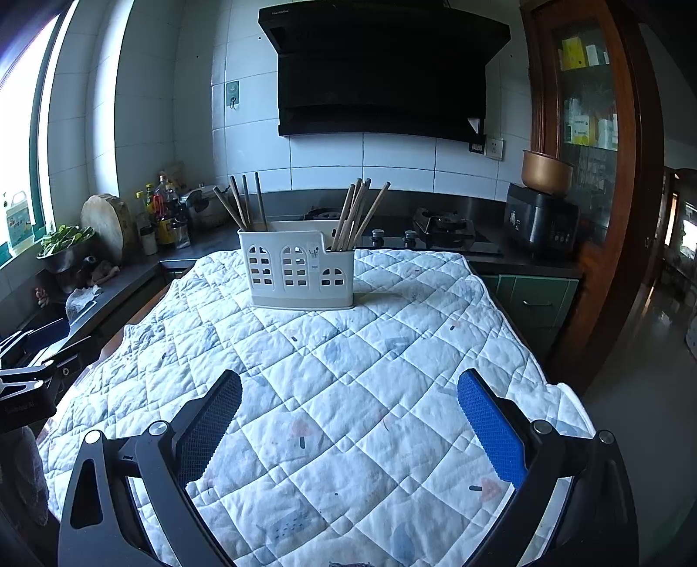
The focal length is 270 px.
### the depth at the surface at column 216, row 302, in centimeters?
Estimated at 48.9 centimeters.

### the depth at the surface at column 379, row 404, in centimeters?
Estimated at 29.2 centimeters.

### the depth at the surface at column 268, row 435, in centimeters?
Estimated at 24.9 centimeters.

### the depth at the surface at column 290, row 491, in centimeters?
Estimated at 19.5 centimeters.

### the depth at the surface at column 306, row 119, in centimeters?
Estimated at 93.4 centimeters.

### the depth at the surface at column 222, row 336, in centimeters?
Estimated at 39.6 centimeters.

